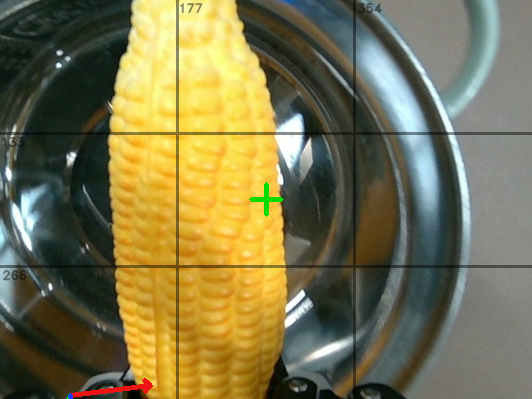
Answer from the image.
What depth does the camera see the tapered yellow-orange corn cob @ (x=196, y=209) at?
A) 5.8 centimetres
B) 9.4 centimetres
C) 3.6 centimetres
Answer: B) 9.4 centimetres
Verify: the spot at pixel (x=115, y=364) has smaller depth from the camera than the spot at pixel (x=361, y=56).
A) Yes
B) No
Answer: B) No
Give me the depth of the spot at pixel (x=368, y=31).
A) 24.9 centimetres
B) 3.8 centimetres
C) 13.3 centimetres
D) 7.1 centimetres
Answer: C) 13.3 centimetres
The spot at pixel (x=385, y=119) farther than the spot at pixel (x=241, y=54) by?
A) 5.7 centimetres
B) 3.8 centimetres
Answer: A) 5.7 centimetres
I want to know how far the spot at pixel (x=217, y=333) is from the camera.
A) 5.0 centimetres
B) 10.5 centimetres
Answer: B) 10.5 centimetres
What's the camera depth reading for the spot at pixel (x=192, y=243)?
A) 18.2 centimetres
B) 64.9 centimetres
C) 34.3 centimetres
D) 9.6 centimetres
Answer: D) 9.6 centimetres
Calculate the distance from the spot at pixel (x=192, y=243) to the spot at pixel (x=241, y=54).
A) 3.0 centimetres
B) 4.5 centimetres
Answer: B) 4.5 centimetres
